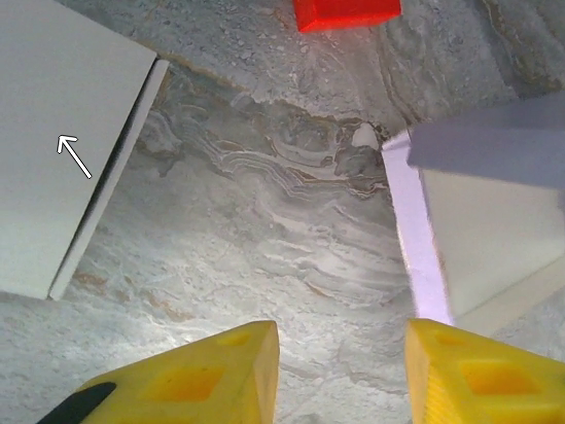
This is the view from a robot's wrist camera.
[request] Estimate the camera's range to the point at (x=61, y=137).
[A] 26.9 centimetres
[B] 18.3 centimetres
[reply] B
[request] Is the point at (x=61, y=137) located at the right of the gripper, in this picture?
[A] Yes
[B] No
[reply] B
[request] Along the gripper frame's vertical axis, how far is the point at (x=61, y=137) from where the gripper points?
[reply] up: 1.5 centimetres
